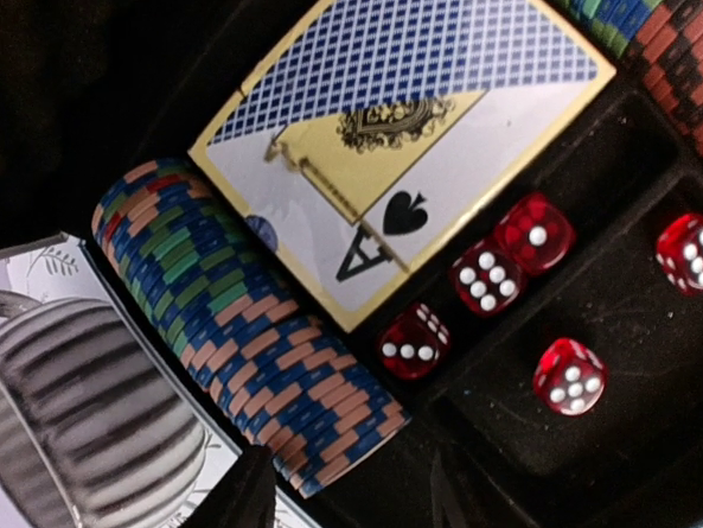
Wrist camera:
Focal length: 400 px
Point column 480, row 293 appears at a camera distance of 0.094 meters.
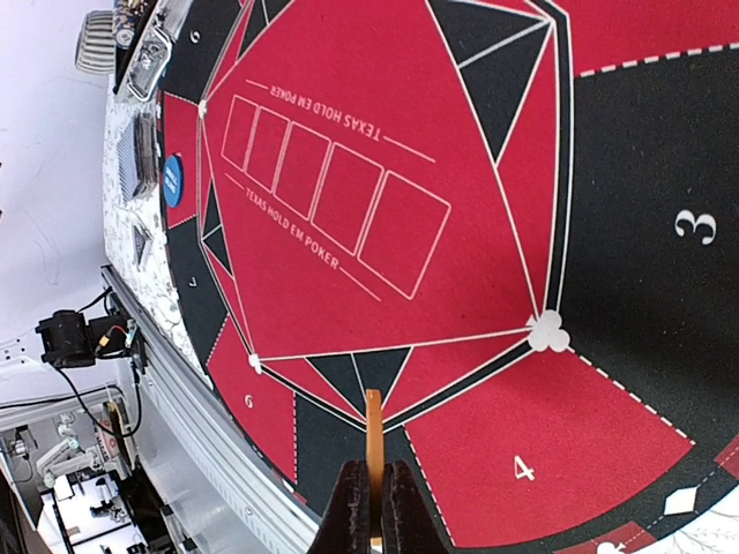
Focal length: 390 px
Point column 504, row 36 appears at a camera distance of 0.120 meters.
